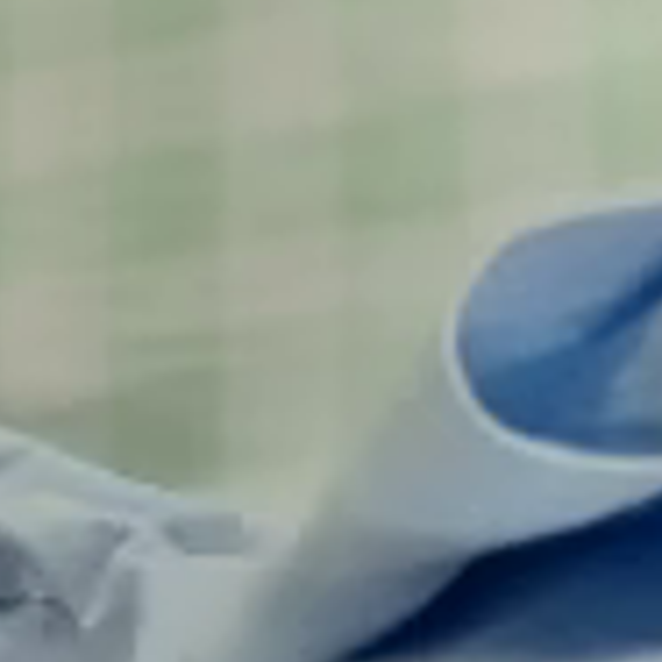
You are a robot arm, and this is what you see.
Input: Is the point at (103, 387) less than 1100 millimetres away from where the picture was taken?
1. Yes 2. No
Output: 1
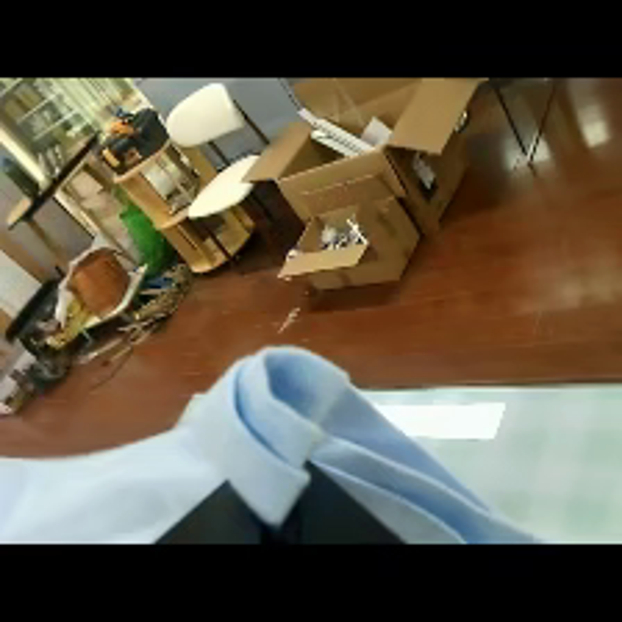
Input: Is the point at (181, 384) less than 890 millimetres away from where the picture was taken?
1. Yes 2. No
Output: 2
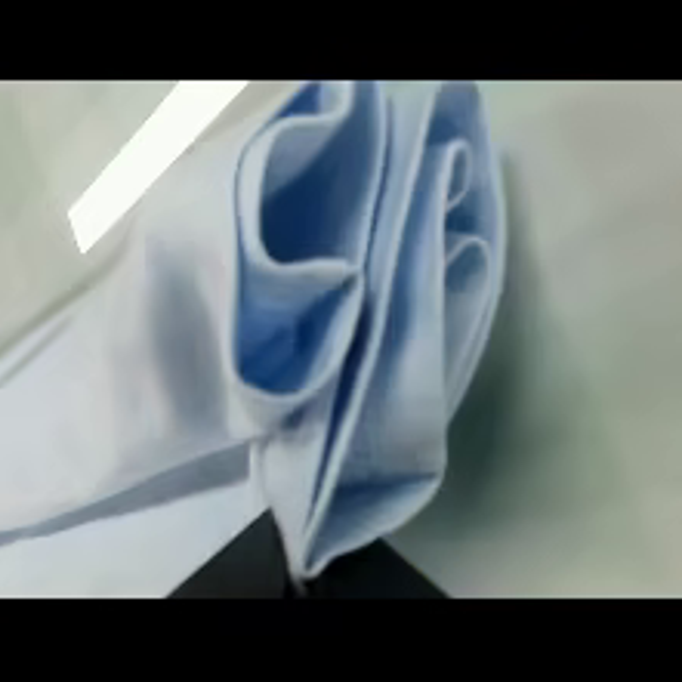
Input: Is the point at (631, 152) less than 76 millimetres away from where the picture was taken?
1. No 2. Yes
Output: 1
